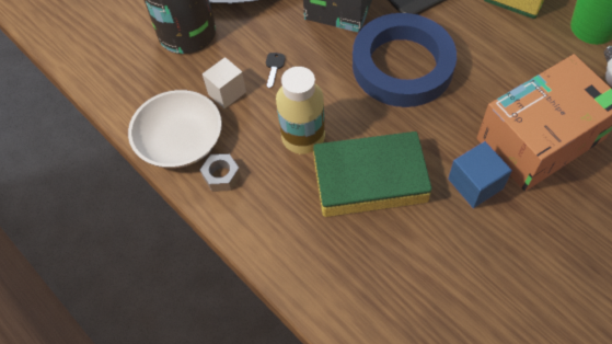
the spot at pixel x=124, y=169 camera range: 153.2 centimetres
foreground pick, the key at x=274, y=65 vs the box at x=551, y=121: the box
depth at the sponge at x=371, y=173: 61.2 centimetres
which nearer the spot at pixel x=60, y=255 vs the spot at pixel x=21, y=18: the spot at pixel x=21, y=18
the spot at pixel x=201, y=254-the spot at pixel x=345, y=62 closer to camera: the spot at pixel x=345, y=62
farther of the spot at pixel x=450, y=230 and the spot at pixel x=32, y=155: the spot at pixel x=32, y=155
